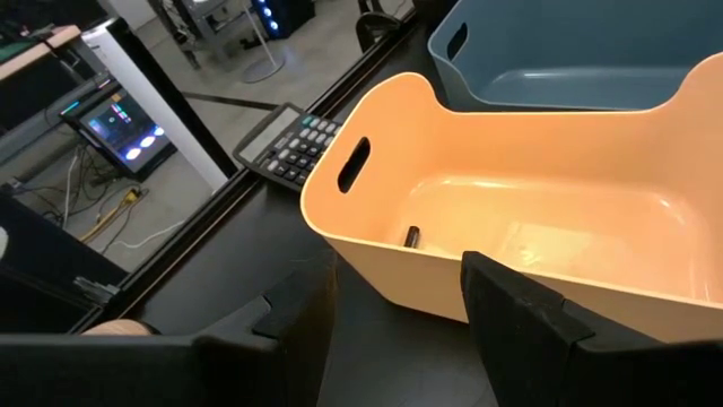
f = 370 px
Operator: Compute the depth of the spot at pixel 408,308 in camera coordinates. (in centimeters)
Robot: 33.3cm
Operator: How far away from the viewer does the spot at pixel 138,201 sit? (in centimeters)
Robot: 264.9cm
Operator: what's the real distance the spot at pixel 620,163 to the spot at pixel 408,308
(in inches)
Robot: 8.9in
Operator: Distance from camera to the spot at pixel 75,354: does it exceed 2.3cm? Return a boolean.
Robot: True
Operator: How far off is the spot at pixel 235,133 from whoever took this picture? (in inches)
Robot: 110.3in
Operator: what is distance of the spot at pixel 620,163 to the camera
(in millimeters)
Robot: 316mm
